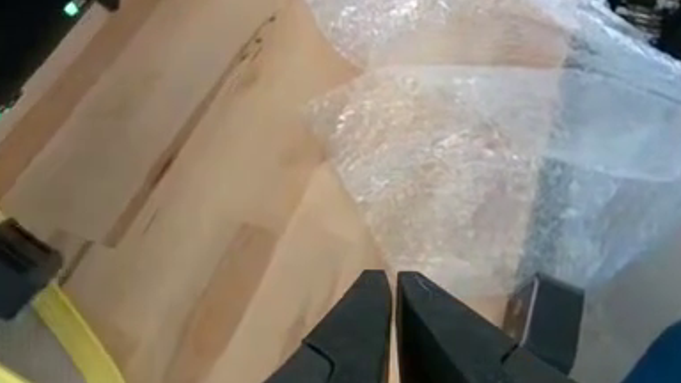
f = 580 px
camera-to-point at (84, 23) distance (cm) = 45.6
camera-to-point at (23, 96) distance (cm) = 41.2
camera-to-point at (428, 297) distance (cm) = 9.2
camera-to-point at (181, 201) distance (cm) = 37.3
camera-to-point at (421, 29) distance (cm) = 43.6
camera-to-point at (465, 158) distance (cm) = 38.8
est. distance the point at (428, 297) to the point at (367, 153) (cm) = 30.8
